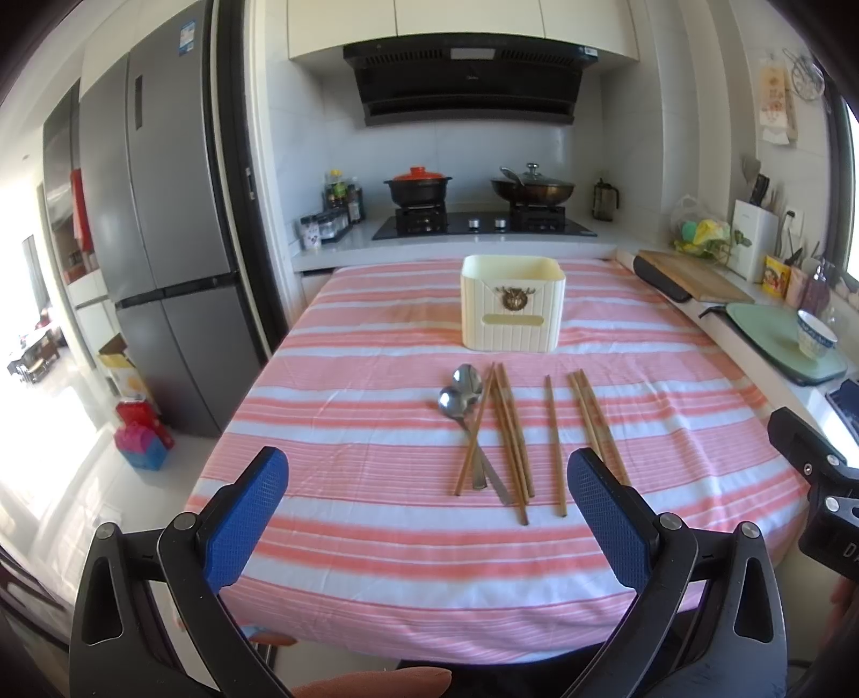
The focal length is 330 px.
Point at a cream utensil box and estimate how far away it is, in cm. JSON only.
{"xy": [511, 296], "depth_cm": 47.6}
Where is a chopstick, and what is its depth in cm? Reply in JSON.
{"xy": [550, 396], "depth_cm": 43.2}
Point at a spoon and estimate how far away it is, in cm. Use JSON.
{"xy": [451, 401], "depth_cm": 41.8}
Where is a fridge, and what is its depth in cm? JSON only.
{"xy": [186, 270], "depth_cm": 90.9}
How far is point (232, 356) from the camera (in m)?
1.093
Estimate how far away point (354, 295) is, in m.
0.770
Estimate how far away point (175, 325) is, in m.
1.033
